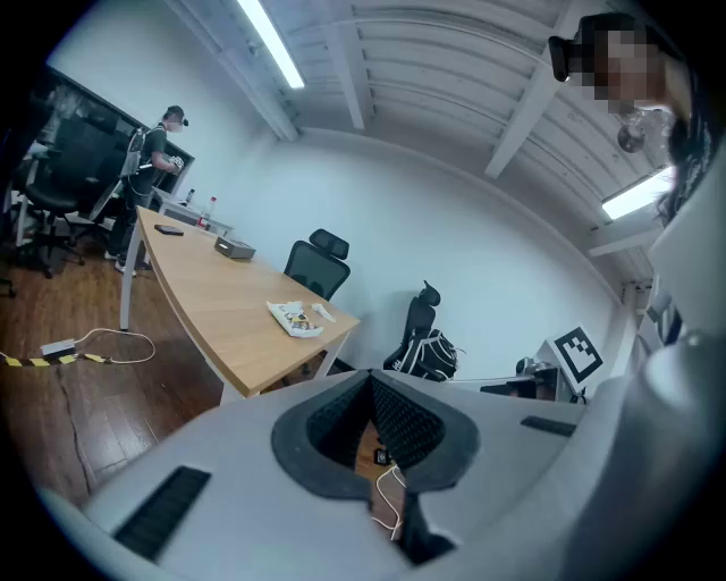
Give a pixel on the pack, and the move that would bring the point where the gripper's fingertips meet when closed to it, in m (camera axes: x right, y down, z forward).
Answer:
(297, 319), offset (-0.196, 0.034, 0.348)

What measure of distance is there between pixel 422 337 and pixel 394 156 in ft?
6.973

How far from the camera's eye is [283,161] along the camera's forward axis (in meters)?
2.104

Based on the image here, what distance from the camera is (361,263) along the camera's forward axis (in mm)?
1804

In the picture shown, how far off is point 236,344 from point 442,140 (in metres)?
2.604

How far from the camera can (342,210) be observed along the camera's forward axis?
74.15 inches

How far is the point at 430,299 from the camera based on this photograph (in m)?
1.496

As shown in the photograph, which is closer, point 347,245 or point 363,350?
point 347,245

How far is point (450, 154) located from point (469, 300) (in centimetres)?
168.7

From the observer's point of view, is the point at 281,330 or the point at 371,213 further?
the point at 371,213

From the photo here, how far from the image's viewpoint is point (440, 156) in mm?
1600

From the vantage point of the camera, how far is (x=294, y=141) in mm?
2120

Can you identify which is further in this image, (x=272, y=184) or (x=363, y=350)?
(x=272, y=184)

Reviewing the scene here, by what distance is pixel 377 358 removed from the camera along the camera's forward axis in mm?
1717

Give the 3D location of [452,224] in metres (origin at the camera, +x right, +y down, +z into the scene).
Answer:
(0.942, -0.695, 1.669)

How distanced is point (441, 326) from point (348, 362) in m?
1.052

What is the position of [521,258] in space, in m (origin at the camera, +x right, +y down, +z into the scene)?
(1.763, -0.341, 1.519)

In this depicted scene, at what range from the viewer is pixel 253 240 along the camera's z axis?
2.049 metres
